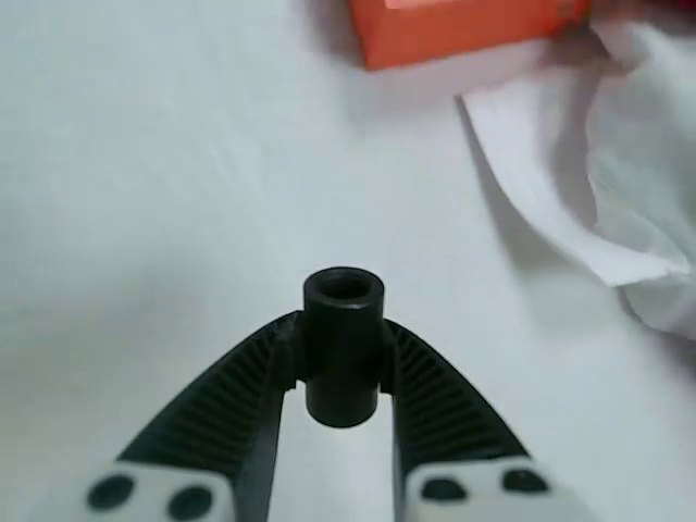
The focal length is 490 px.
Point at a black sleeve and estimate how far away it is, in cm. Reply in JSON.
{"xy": [345, 350], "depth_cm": 12.3}
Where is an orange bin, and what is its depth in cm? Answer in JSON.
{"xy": [468, 26], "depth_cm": 20.4}
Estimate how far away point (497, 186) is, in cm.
23.1
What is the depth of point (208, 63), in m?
0.219
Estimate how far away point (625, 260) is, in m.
0.207
